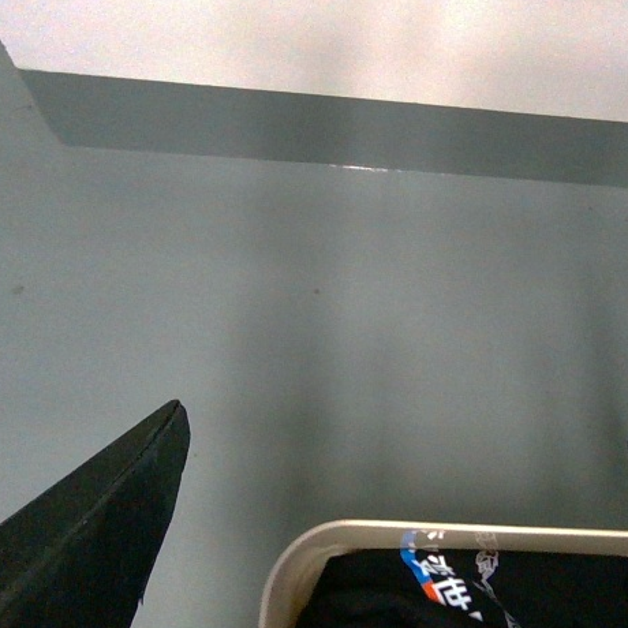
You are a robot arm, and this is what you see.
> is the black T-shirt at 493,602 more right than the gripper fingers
Yes
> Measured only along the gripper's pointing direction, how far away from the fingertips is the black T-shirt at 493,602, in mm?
Approximately 190 millimeters
